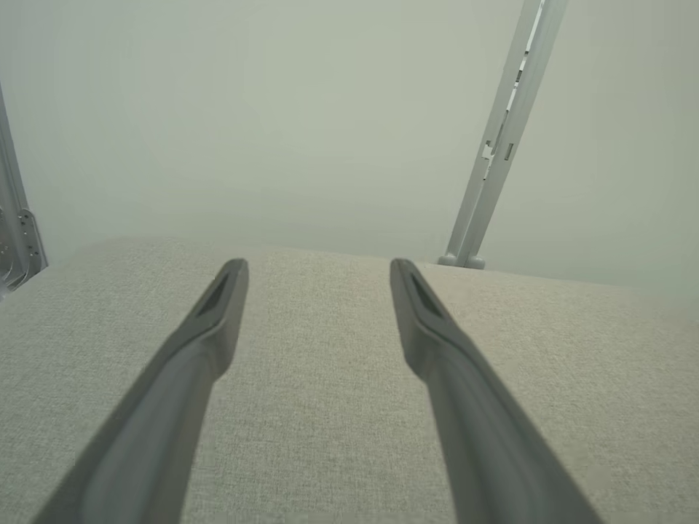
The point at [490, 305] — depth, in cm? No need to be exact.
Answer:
42 cm
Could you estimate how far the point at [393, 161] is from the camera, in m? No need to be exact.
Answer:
0.74 m
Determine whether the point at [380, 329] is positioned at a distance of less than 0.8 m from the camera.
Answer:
Yep
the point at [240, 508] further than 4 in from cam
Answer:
Yep
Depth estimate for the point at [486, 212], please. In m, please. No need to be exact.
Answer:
0.81 m
